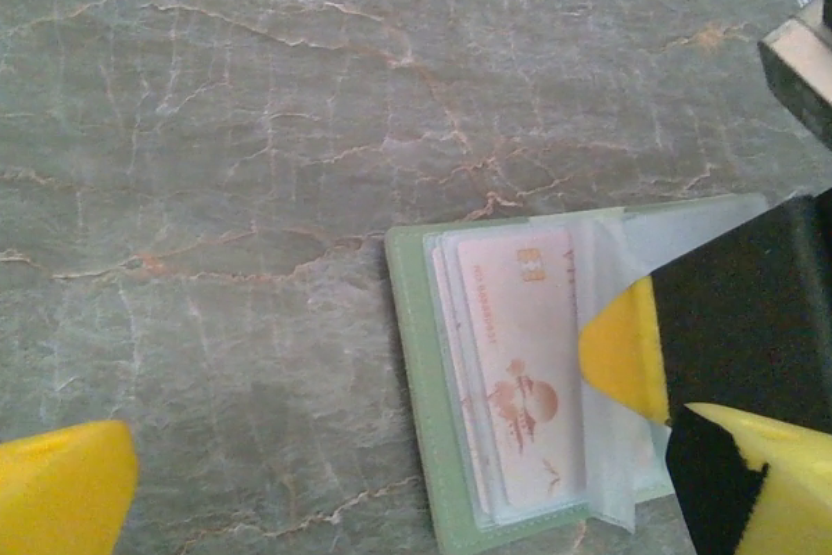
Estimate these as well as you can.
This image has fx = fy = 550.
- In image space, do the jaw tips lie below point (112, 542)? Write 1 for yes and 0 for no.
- 0
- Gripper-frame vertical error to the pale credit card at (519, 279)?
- 25 mm down
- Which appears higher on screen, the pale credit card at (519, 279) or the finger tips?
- the pale credit card at (519, 279)
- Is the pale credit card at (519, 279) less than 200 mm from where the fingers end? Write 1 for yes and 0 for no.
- 1
